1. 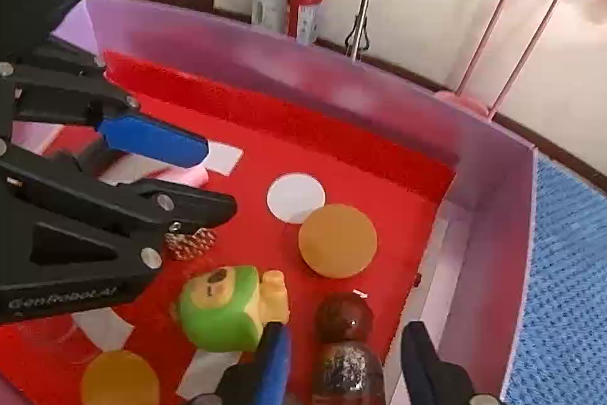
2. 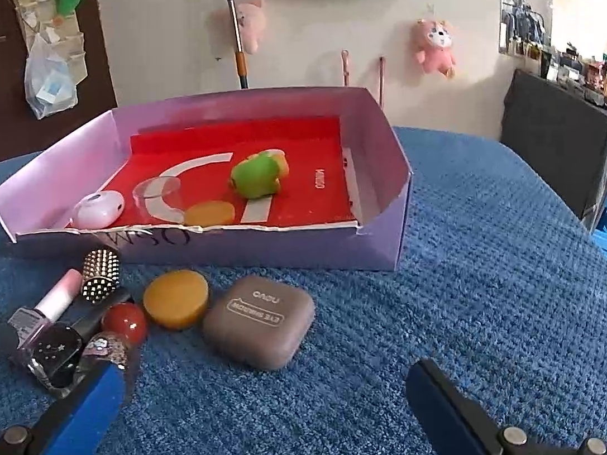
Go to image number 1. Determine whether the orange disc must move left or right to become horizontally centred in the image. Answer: right
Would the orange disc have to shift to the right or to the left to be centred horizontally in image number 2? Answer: right
